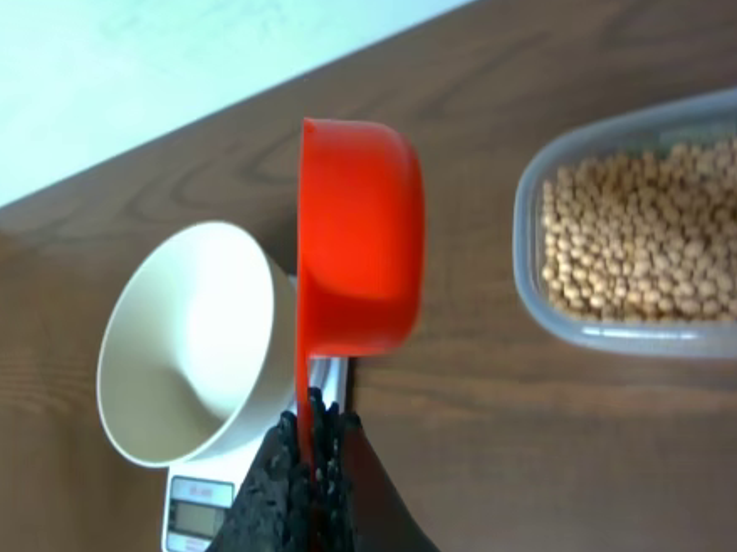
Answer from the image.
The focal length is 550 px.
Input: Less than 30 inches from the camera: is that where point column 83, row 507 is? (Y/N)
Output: Y
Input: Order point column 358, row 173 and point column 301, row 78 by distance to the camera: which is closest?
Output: Point column 358, row 173
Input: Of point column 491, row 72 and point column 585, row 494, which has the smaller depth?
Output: Point column 585, row 494
